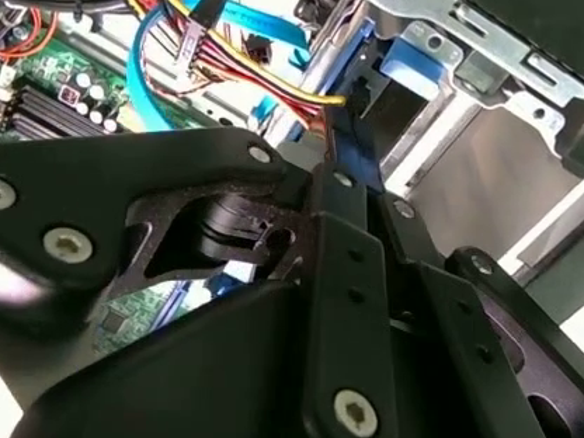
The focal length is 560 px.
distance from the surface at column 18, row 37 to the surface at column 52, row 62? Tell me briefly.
2.1 centimeters or so.
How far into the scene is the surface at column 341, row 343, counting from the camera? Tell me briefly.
I'd say 7.5 centimeters.
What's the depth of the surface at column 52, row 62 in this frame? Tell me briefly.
The depth is 31.2 centimeters.
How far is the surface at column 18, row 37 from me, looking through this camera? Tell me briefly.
Its depth is about 30.4 centimeters.
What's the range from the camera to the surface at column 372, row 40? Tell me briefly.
15.4 centimeters or so.
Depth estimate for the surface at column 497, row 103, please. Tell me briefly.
Roughly 15.2 centimeters.
